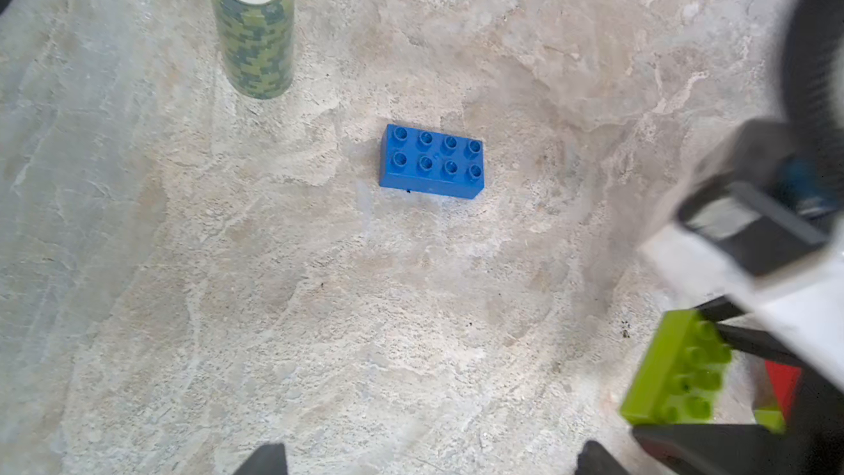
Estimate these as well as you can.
If the blue brick near (432, 164) tows the green brick near (680, 377) behind it, which way is the pair heading in the image, left or right?
Answer:
Left.
Suppose a haze effect is added that grows stronger toward the bottom of the picture; which of the blue brick near (432, 164) or the green brick near (680, 377) looks hazier?
Answer:
The green brick.
If someone viewed this photo upside down, would the green brick near (680, 377) look lower than the blue brick near (432, 164) to them?
Answer:
No.
